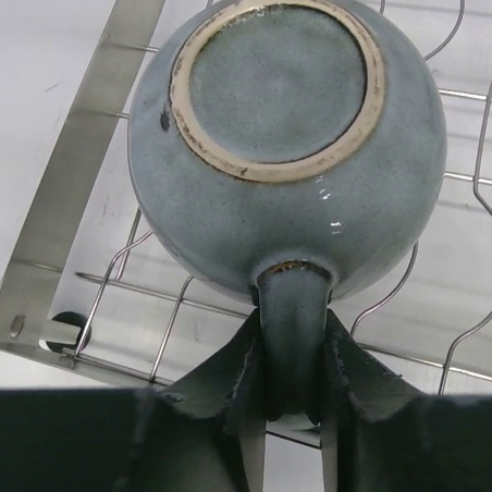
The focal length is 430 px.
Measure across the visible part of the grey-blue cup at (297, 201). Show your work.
Physical size ≈ 8.7 cm
Endpoints: (132, 110), (401, 258)
Size in the image = √((401 − 132)² + (258 − 110)²) = 307 px
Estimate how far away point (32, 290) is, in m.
0.186
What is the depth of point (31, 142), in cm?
27.4
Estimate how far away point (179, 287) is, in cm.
23.4
